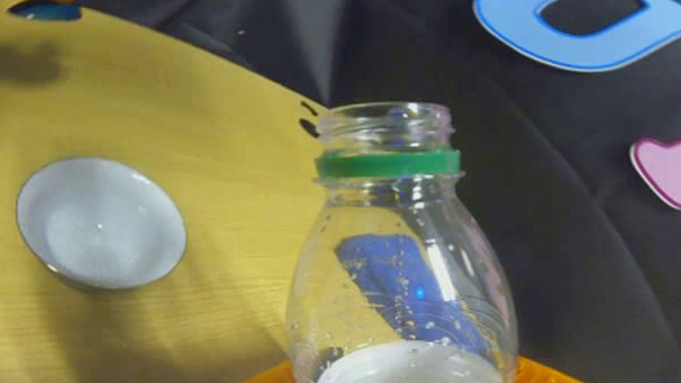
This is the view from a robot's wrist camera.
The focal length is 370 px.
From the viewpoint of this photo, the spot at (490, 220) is 21.2 inches away.
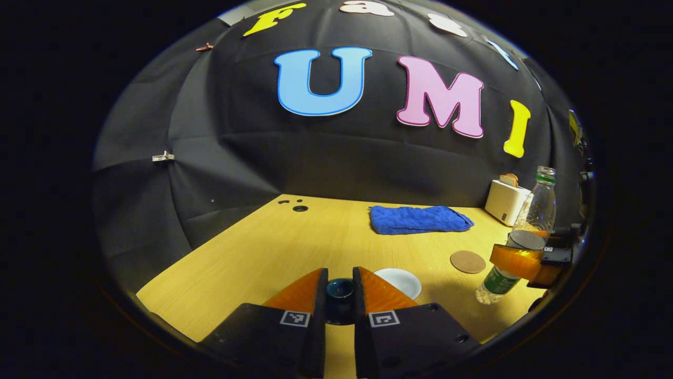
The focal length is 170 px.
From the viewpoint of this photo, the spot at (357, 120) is 19.4 inches away.
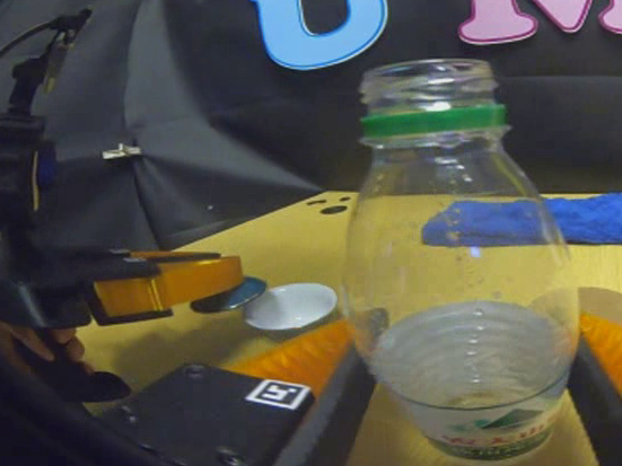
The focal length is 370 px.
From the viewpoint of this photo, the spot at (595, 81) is 15.7 inches away.
